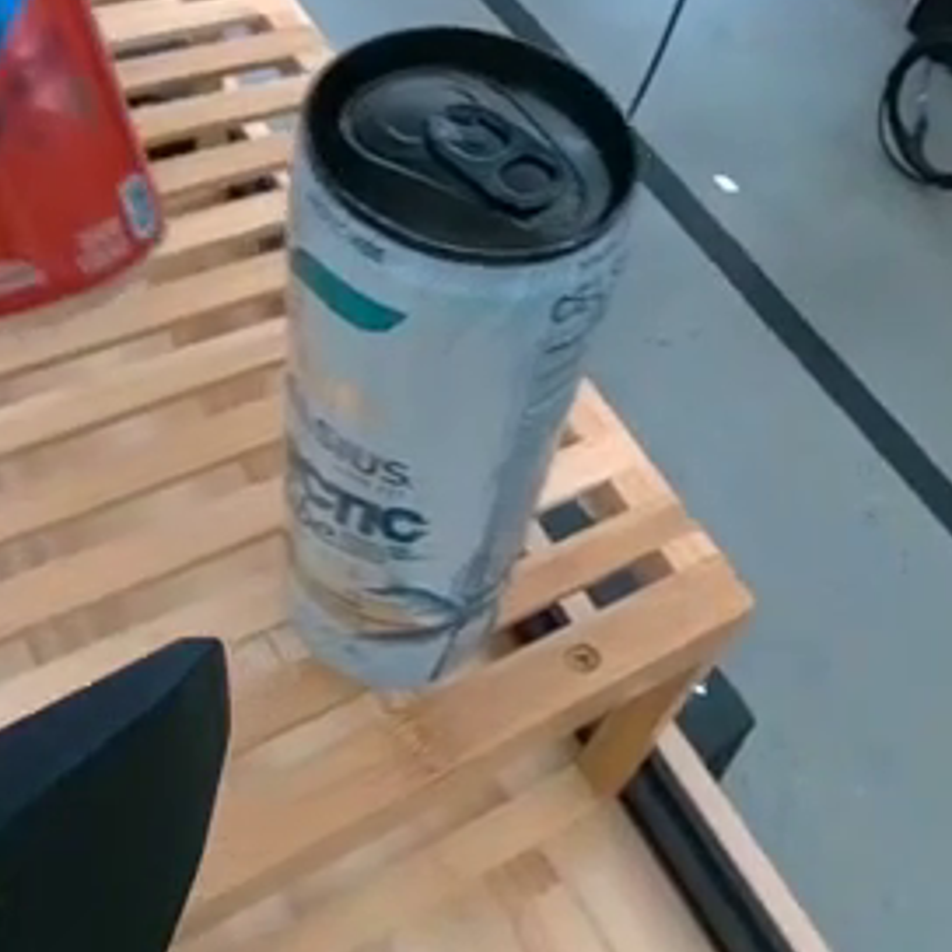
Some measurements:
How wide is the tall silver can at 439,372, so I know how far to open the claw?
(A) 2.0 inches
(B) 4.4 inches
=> A
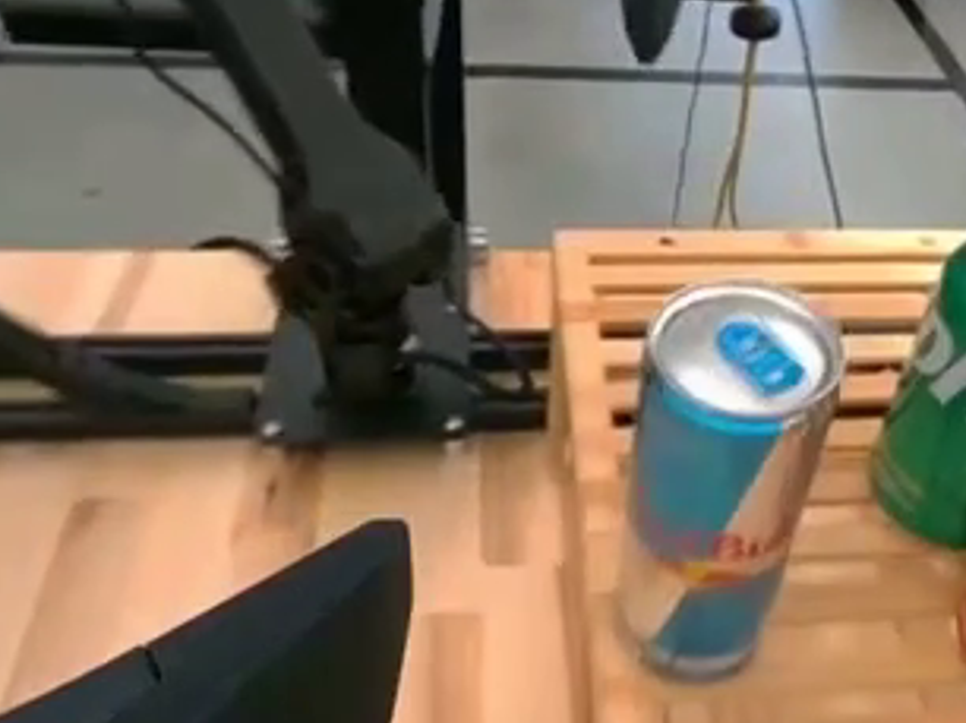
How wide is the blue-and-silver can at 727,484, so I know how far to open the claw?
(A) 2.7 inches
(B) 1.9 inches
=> B
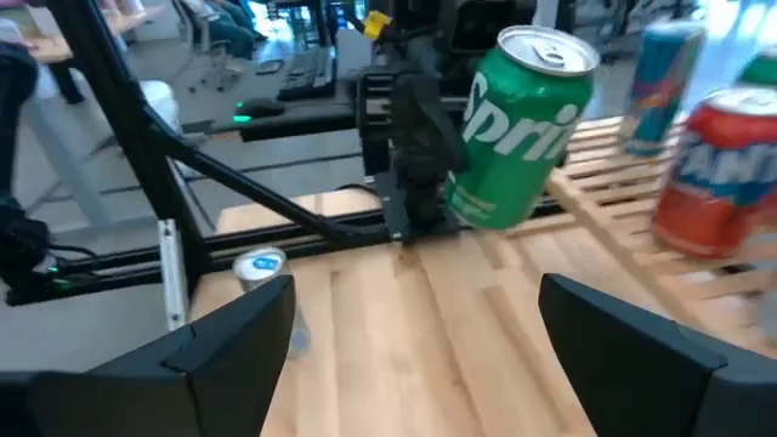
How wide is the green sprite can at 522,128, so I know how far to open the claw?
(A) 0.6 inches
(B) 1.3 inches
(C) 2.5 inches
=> C
